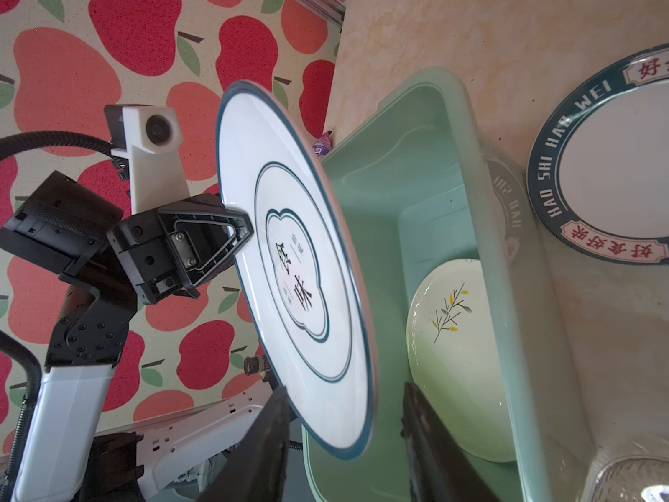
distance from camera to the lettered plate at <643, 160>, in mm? Close to 249 mm.
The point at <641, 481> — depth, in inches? Its depth is about 9.5 in.
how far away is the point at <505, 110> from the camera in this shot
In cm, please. Approximately 35.1 cm.
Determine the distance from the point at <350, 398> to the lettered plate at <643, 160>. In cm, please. It's about 33.3 cm.
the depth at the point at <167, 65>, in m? Close to 0.552 m.
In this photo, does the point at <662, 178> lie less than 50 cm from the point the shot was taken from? yes
